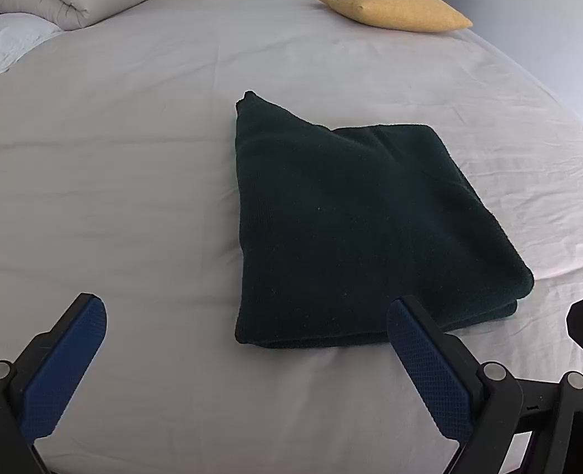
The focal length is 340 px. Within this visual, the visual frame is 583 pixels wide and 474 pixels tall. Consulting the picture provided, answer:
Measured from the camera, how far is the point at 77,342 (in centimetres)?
7.9

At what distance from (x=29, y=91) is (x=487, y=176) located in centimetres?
83.5

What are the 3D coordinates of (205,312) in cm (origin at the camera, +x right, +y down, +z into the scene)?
(-6.5, 6.0, 25.9)

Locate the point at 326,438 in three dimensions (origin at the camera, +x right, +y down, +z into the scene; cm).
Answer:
(2.7, 13.4, 20.2)

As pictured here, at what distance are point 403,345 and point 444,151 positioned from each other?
34.1 centimetres

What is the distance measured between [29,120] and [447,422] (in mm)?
642

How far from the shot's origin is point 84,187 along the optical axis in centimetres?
33.7

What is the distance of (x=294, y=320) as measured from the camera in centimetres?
22.8

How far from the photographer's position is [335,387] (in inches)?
8.92

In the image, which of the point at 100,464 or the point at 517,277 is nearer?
the point at 100,464

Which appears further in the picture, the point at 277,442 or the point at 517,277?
the point at 517,277

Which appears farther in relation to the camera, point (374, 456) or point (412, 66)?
point (412, 66)

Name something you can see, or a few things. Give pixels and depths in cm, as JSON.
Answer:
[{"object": "dark green garment", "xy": [362, 225], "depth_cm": 28.6}, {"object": "white bed sheet", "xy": [90, 186], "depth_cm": 33.9}, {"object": "yellow pillow", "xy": [390, 5], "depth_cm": 78.0}]

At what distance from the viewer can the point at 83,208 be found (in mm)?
316

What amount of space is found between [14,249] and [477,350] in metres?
0.445

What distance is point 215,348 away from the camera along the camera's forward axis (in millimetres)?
240

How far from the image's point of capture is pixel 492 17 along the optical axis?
1.890 m

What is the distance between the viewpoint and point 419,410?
0.216 metres
